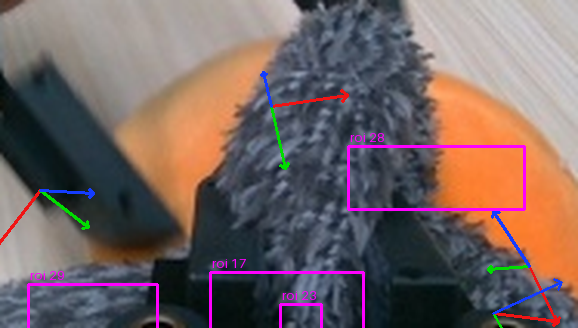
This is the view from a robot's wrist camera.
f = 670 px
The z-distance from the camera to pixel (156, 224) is 117 mm.
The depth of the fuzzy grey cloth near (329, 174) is 86 mm.
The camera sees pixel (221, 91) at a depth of 127 mm.
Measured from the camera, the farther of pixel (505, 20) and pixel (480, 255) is pixel (505, 20).
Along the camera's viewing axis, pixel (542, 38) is 330 mm out.
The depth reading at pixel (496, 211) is 132 mm.
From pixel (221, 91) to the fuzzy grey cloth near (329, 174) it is 47 mm.
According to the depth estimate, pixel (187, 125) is 122 mm from the camera.
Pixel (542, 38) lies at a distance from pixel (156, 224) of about 266 mm.
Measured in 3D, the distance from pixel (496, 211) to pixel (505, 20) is 228 mm.
